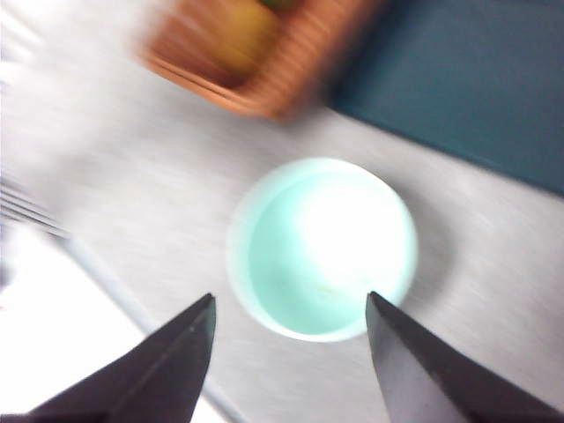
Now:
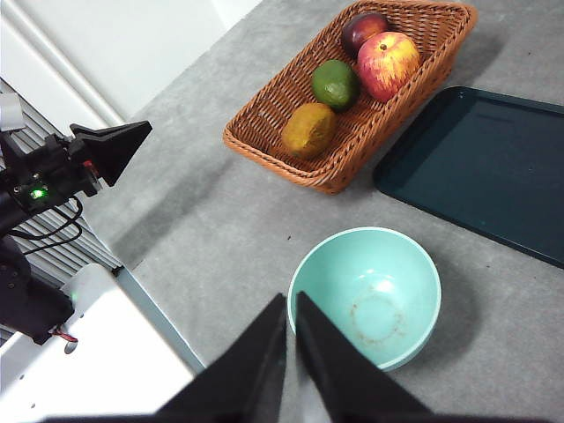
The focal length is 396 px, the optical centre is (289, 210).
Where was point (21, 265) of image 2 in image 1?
out of view
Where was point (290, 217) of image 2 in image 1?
[233, 152]
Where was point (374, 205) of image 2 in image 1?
[331, 131]
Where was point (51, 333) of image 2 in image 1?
out of view
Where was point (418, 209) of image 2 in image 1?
[382, 132]
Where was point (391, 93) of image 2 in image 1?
out of view
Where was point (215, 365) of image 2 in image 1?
on the gripper
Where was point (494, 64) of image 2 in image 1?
out of view
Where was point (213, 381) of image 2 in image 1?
on the gripper
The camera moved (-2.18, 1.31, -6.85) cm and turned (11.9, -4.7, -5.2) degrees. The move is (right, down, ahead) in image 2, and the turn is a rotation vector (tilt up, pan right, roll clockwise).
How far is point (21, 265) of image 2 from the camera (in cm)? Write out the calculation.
In image 1: out of view, so can't triangulate
Depth by eye: about 43.8 cm
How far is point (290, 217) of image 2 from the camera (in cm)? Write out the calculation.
In image 1: (233, 152)
Lens distortion: small
With the camera's turn undone = (233, 152) rotated by (-11.9, 4.7, 5.2) degrees = (268, 231)
Disparity in x = 268 - 290 = -22 px
Pixels from centre = 268 - 289 = -21 px
Depth = (focal length * move right - pixels from centre * move ahead) / disparity = (396 * (-2.18) - (-21) * (-6.85)) / (-22) = (-863.28 - 143.85) / (-22) = -1007.13 / (-22) = 45.8 cm
